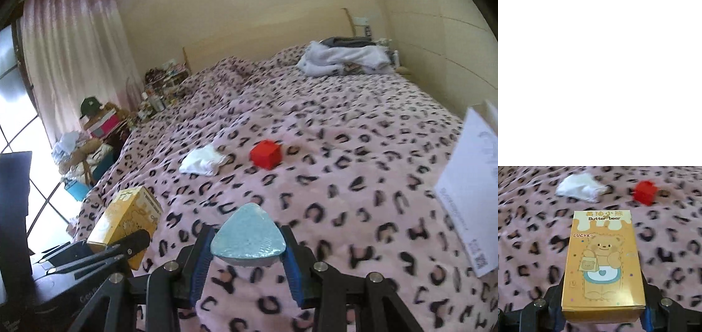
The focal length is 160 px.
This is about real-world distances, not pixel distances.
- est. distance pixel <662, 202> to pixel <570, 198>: 0.24 metres
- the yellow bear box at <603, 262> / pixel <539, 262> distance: 0.23 metres
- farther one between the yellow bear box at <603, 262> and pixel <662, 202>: pixel <662, 202>
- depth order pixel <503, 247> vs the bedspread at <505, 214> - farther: the bedspread at <505, 214>
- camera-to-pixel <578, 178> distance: 0.39 metres
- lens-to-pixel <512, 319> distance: 0.07 metres
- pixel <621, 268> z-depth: 0.09 metres
